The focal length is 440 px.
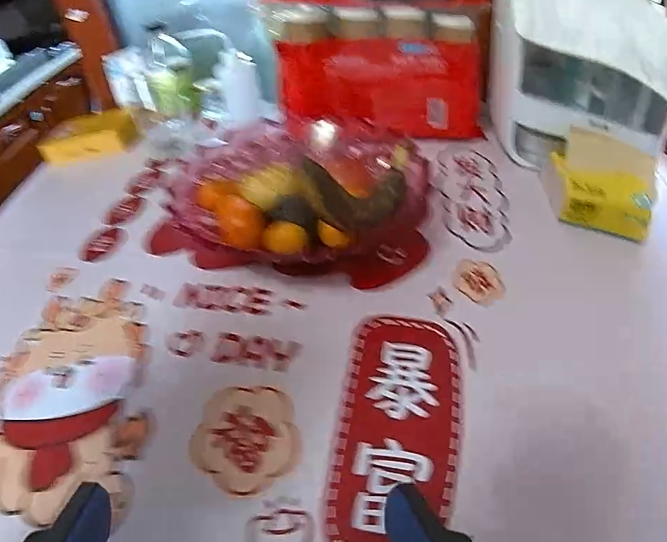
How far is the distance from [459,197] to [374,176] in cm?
10.9

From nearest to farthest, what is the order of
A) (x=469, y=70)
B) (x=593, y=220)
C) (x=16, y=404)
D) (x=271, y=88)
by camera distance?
(x=16, y=404)
(x=593, y=220)
(x=469, y=70)
(x=271, y=88)

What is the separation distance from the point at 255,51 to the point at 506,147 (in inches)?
17.83

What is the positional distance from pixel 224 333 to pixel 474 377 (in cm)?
22.1

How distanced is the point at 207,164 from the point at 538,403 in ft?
1.390

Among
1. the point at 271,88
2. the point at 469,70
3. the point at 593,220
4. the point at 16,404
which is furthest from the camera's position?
the point at 271,88

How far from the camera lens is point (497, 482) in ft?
0.900

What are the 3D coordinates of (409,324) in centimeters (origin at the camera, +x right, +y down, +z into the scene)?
(6.8, 4.5, 37.7)

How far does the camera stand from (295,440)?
30.1 centimetres

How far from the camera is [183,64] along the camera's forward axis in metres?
0.641

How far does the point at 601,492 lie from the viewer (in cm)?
26.2

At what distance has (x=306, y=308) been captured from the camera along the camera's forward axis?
0.392m

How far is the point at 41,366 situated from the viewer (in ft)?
1.158

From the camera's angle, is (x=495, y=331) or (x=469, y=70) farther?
(x=469, y=70)

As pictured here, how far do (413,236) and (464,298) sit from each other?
96 mm

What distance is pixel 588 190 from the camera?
0.451 m

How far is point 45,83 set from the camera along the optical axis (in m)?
1.397

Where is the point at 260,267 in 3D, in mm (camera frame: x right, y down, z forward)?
(-73, -4, 433)

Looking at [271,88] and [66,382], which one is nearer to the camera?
[66,382]

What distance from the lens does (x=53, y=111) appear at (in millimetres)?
1474

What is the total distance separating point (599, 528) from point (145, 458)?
1.202ft

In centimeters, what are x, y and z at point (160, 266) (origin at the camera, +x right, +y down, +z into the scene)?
(-18.5, -1.0, 44.3)
